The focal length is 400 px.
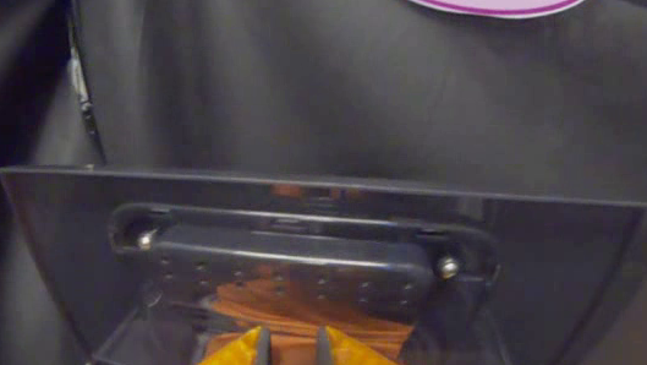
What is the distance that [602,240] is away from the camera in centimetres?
16.0

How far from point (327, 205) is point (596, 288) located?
0.16 meters

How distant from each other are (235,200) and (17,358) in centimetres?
34.1

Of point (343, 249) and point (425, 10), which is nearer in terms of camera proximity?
point (343, 249)

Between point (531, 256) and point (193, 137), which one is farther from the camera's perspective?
point (193, 137)

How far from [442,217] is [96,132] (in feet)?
1.12

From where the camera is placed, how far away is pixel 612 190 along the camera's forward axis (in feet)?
1.26

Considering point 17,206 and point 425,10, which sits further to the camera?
point 425,10

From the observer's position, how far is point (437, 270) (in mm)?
168

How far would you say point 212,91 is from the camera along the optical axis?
390 millimetres

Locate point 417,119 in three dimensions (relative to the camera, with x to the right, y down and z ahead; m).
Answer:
(0.097, -0.073, 0.396)

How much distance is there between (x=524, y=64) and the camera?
346 mm

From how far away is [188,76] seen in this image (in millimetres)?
367

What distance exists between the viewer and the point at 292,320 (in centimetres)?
17.4

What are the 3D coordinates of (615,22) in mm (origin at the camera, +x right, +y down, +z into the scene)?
(299, -179, 292)

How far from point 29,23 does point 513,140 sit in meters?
0.48

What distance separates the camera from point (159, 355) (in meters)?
0.23

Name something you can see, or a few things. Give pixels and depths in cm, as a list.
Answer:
- washing machine lid (321, 252): 15.9 cm
